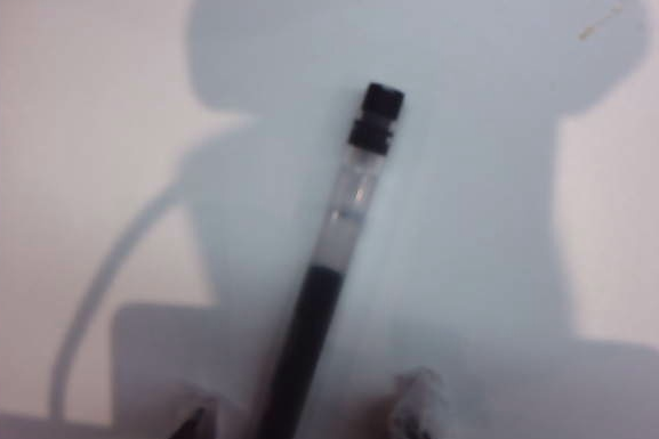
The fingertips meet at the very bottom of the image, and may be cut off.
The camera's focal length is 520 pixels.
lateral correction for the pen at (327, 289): right 0.3 cm
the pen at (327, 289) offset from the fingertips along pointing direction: 1.7 cm
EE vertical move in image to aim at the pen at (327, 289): up
